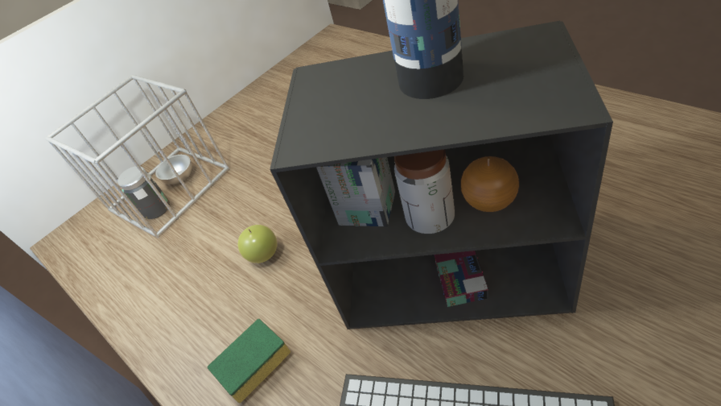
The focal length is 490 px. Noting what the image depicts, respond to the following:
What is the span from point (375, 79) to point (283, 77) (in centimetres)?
81.3

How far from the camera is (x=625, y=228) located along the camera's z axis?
0.798 m

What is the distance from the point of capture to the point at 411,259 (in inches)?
33.11

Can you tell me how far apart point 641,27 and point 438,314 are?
81.81 inches

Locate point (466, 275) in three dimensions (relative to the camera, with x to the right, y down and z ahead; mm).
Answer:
(166, 114, 765)

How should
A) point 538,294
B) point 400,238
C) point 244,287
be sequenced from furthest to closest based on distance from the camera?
point 244,287 > point 538,294 > point 400,238

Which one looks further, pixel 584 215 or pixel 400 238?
pixel 400 238

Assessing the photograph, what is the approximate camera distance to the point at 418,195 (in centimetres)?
58.7

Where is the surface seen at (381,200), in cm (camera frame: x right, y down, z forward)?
(2.8, -0.4, 63.8)

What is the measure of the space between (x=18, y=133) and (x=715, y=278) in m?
1.272

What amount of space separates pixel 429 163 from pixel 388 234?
136 millimetres

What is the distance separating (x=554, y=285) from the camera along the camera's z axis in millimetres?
751

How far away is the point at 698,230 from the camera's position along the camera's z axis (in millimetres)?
766

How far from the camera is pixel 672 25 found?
2.164 m

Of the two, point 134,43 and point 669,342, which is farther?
point 134,43

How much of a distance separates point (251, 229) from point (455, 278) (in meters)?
0.375

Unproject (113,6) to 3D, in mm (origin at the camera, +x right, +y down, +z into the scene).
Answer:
(-526, -419, 1040)

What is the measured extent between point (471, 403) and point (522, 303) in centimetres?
17.6

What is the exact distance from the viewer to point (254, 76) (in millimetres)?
1376

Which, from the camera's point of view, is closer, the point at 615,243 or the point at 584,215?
the point at 584,215

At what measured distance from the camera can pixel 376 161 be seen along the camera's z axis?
0.610 m

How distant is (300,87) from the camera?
2.054 feet

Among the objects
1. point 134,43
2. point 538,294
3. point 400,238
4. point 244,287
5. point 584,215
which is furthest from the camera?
point 134,43
